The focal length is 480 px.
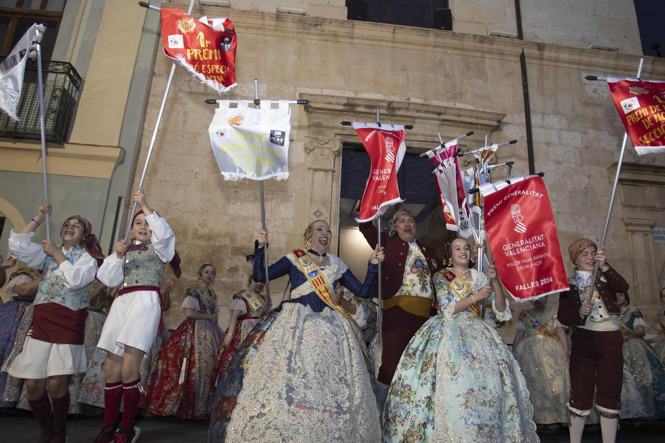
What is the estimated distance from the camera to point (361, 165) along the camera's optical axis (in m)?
8.77

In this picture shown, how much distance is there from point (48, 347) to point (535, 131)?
8.46 metres

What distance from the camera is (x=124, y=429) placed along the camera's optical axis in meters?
3.37

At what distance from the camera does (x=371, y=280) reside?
13.4 feet

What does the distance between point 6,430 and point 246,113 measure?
363 centimetres

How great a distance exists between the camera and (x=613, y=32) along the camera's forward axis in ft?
32.7

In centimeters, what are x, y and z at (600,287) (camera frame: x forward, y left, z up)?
(398, -228, -56)

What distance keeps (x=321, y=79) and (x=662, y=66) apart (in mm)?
7026

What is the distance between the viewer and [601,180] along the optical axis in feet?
28.9

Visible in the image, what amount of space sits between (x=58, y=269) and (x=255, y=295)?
292 cm

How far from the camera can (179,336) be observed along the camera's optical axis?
6.01 meters

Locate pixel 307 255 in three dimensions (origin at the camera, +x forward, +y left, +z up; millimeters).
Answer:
(3918, 199, -279)

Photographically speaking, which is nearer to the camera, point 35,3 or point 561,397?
point 561,397

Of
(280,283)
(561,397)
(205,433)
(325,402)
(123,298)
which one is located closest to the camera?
(325,402)

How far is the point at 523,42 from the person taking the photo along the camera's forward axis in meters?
9.50

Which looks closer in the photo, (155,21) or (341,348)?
(341,348)

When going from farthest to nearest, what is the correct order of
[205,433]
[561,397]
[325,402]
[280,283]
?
[280,283]
[561,397]
[205,433]
[325,402]

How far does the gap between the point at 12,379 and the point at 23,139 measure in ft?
14.5

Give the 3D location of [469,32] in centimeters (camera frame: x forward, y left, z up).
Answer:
(962, -277, 381)

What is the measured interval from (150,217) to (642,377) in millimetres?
6610

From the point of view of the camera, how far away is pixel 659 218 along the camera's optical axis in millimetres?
8651

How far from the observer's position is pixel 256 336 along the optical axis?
3346 mm
